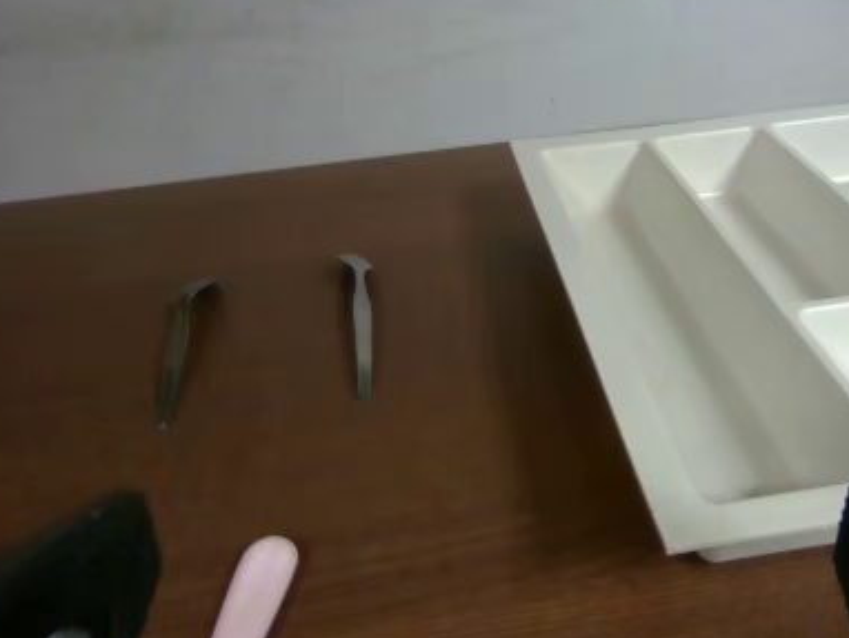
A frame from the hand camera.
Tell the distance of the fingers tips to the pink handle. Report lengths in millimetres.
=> roughly 218 millimeters
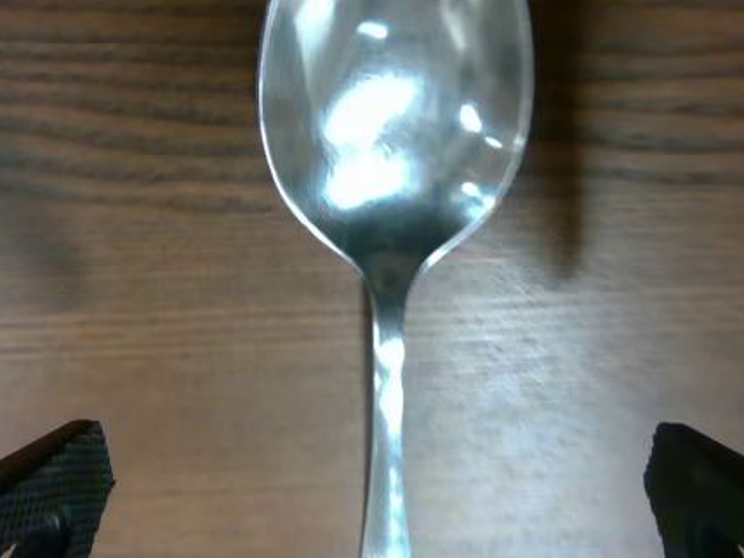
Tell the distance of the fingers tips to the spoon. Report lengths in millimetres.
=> roughly 62 millimeters
